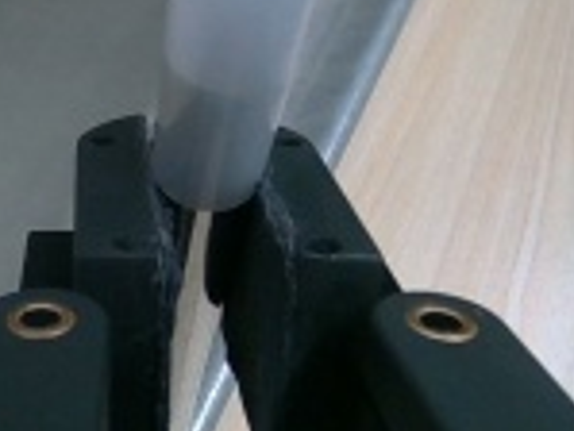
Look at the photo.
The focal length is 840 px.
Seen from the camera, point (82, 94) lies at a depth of 300 mm.
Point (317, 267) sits 79 mm from the camera.
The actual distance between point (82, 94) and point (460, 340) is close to 248 mm.
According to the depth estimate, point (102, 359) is 66 mm from the camera.
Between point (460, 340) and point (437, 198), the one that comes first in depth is point (460, 340).
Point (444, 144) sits 315 mm from the camera.
